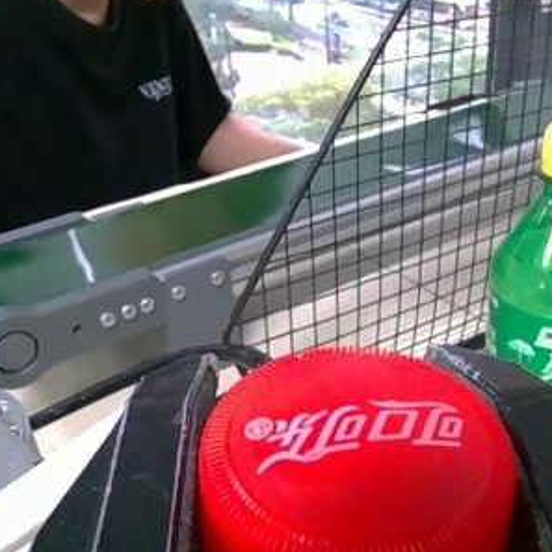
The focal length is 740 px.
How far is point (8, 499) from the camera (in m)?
0.132
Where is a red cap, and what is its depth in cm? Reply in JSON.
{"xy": [359, 480], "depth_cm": 6.4}
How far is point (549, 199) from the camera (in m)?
0.256
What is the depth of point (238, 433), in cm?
7.1
